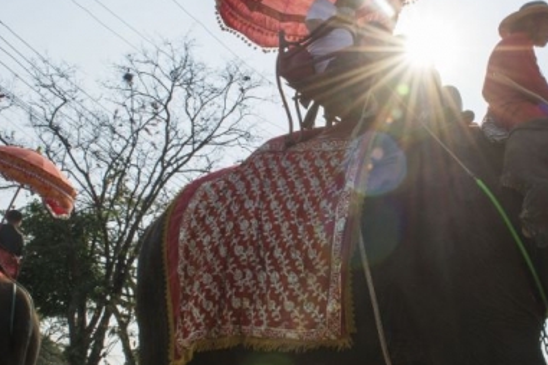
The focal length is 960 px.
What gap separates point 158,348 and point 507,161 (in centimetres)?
231

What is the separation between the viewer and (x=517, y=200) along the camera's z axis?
3.83 m

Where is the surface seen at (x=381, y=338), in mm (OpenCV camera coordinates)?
(447, 646, 3914)

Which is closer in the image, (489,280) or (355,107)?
(489,280)

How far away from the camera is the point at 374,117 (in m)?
4.58

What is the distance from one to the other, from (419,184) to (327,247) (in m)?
0.49

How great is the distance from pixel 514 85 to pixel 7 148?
730cm

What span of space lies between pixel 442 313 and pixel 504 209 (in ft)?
1.67

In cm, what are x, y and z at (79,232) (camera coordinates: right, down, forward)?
(-595, 154, 2986)

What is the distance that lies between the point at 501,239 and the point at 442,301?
1.14ft

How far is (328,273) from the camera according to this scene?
4.12m

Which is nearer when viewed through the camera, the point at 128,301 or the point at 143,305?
the point at 143,305

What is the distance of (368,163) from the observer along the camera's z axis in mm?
4264

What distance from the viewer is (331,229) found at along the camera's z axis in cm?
419

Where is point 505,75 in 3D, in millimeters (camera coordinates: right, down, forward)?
(1016, -471, 4159)

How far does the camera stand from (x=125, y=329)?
1151 inches

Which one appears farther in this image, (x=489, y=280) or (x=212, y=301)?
(x=212, y=301)

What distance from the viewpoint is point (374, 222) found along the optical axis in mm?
4128

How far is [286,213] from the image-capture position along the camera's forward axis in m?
4.49

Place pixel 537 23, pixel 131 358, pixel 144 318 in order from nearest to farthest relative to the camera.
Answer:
pixel 537 23 → pixel 144 318 → pixel 131 358

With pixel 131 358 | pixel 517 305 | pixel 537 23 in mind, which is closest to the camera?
pixel 517 305

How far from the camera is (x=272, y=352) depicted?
4.35 m

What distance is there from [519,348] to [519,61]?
53.9 inches
